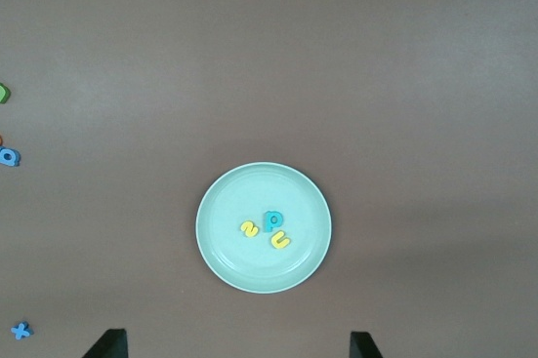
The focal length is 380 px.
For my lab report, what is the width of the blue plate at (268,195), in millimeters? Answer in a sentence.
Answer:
The breadth of the blue plate at (268,195) is about 199 mm.
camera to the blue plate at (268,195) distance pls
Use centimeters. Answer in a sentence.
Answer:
The distance from the camera to the blue plate at (268,195) is 56.3 cm.
